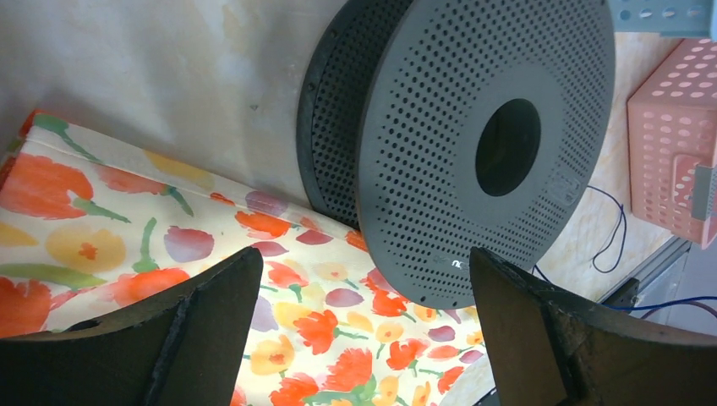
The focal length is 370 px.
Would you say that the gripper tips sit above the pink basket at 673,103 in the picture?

No

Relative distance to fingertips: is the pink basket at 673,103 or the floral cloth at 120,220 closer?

The floral cloth

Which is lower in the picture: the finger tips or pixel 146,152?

The finger tips

